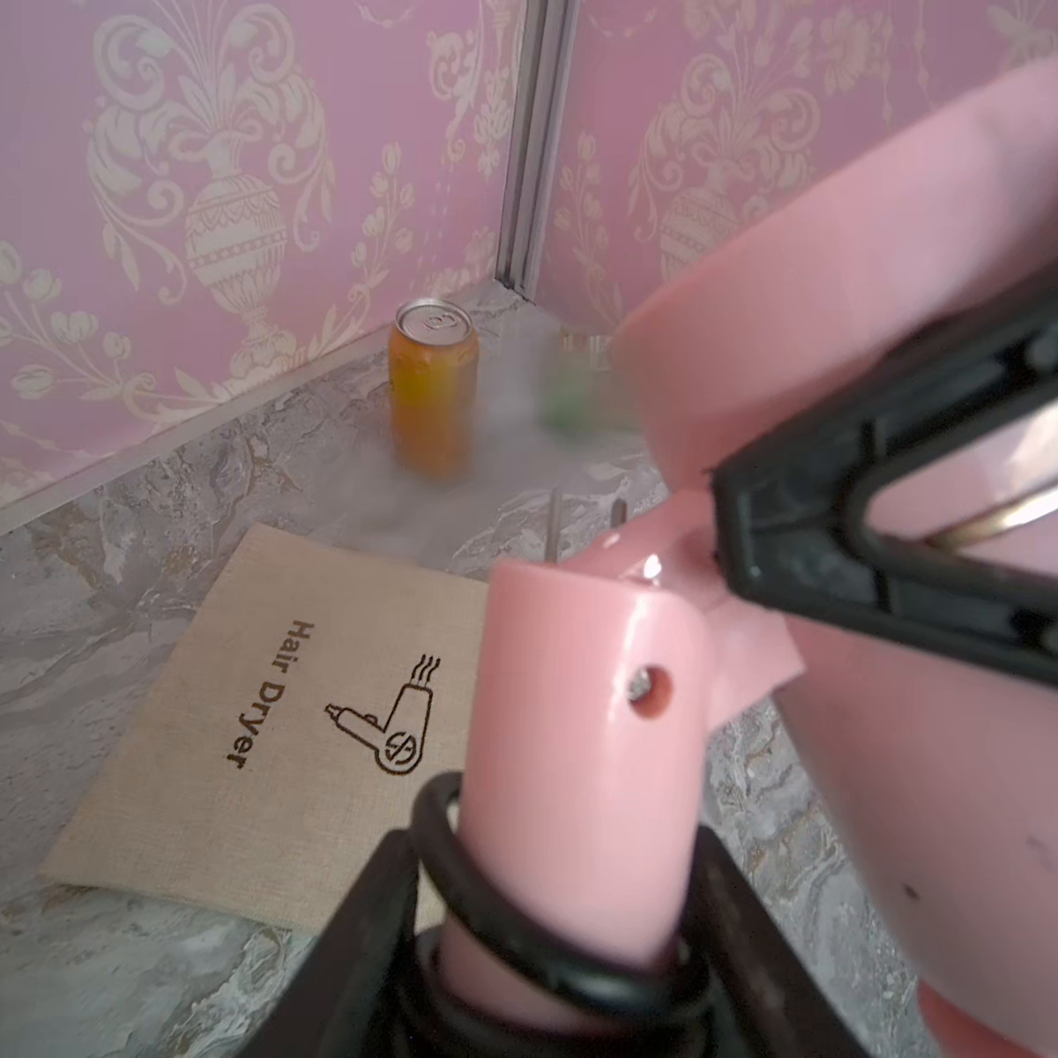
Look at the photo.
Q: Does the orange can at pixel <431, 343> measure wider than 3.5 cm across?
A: yep
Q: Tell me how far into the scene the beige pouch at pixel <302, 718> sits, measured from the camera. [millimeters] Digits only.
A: 351
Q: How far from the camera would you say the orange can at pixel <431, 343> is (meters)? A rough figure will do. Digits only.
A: 0.40
